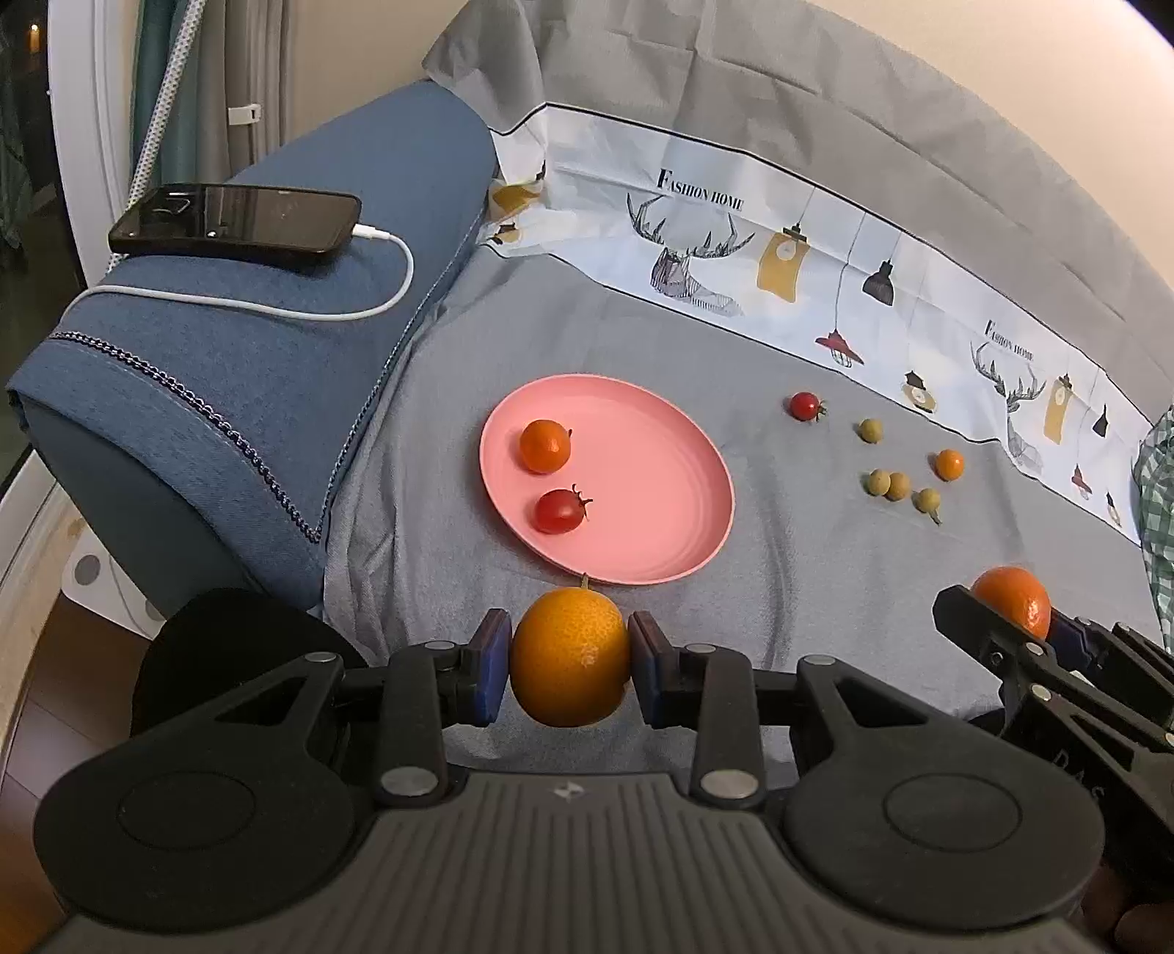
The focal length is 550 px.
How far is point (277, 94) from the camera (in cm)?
68.9
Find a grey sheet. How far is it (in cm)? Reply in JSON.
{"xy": [793, 558], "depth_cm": 42.4}
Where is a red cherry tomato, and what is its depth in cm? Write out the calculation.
Position in the image: (560, 511)
Endpoints: (541, 532), (577, 491)
Span in pixels = sqrt((577 - 541)**2 + (532 - 491)**2) = 55 px
Physical span ~ 3.8 cm
Distance = focal length * physical span / span in pixels = 550 * 3.8 / 55 = 38.0 cm
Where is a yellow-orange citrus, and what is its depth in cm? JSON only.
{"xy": [569, 657], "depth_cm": 12.6}
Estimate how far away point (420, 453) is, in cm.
38.1
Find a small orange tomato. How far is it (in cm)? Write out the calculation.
Position in the image: (545, 446)
Endpoints: (544, 419), (544, 475)
Span in pixels = 475 - 419 = 56 px
Physical span ~ 4.1 cm
Distance = focal length * physical span / span in pixels = 550 * 4.1 / 56 = 40.3 cm
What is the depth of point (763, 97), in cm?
55.4
